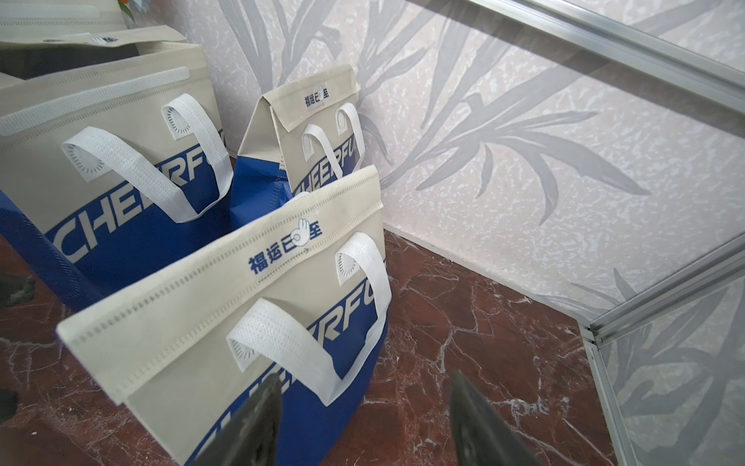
fingertips to the white handle located at (267,332) along approach axis: 4.8 cm
the blue-and-cream non-woven fabric takeout bag located at (304,144) lateral offset from jaws: Left 7.0 cm
fingers to the blue-and-cream non-woven fabric takeout bag located at (304,144) forward along the gripper's axis: 24.4 cm
L/R offset from the fingertips to the white handle located at (267,332): Left 5.6 cm
